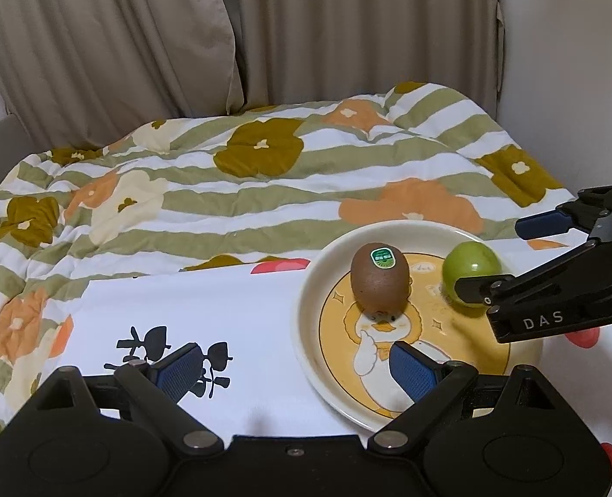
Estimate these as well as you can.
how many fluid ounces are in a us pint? there are 16 us fluid ounces in a us pint.
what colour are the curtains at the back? they're a greyish brown.
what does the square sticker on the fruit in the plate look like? the sticker is a rounded green one with white markings, not a plain square.
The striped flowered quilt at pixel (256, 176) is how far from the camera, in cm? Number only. 78.9
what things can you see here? a kiwi, a round green fruit, a plate, a flowery quilt, curtains, a white sheet and black grippers
